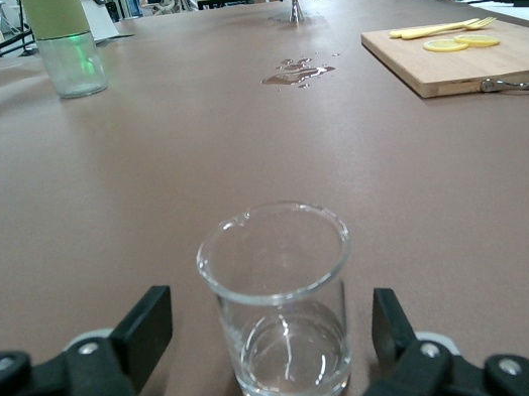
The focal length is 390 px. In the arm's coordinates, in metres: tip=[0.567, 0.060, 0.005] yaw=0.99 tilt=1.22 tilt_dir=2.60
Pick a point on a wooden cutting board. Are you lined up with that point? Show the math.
Wooden cutting board: at (528, 54)
Where the gripper would land, going straight down: (280, 320)
Offset right in the picture ≈ 0.280 m
Offset up in the picture ≈ 0.335 m
Picture right, in the arm's axes = (cos(yaw), sin(yaw)) = (cos(0.99), sin(0.99)) = (0.549, 0.836)
Picture up, in the arm's axes = (-sin(yaw), cos(yaw)) = (-0.836, 0.549)
Move = offset right × picture right + offset up × picture up = 0.280 × (0.549, 0.836) + 0.335 × (-0.836, 0.549) = (-0.126, 0.418) m
Target = tip + move = (0.567, 0.060) + (-0.126, 0.418) = (0.441, 0.478) m
Distance to move = √((-0.126)² + 0.418²) = 0.437 m
Lined up (within 0.02 m)? 0.437 ≥ 0.02, so no
